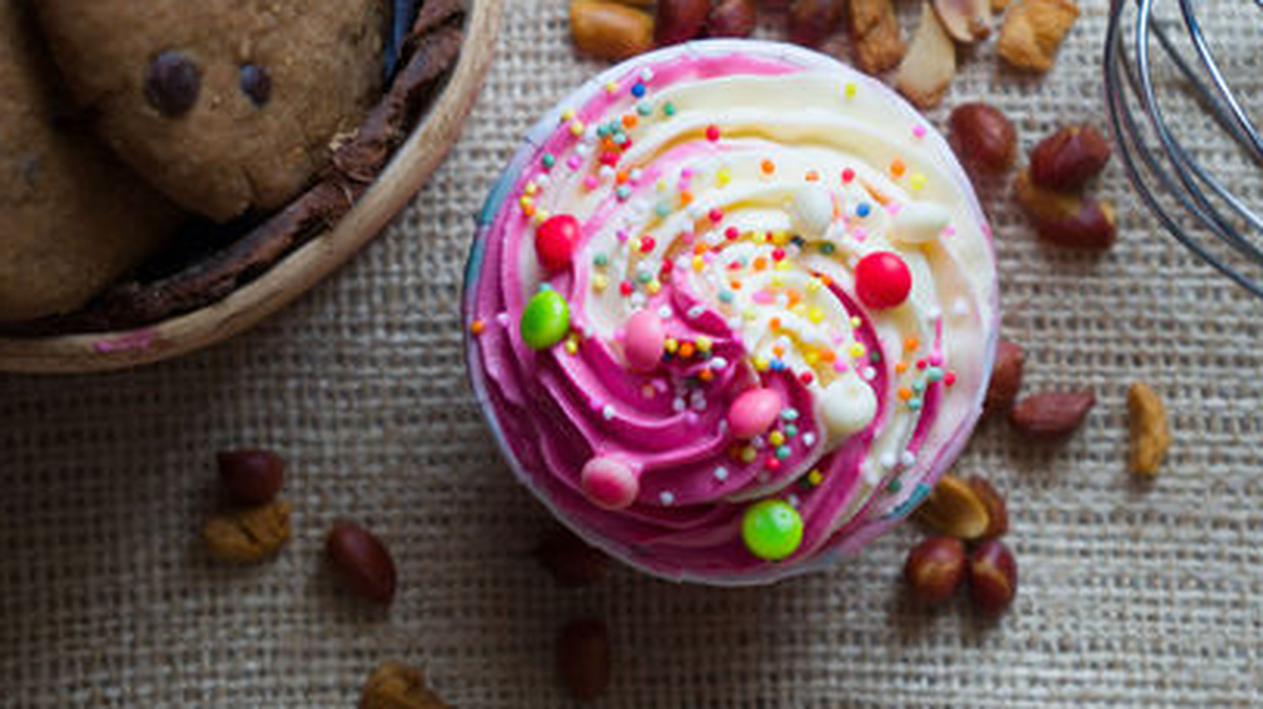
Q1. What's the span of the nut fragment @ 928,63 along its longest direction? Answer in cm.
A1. roughly 1.5 cm

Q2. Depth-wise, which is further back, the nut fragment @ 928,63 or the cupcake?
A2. the nut fragment

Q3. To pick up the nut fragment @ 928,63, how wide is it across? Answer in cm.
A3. roughly 0.8 cm

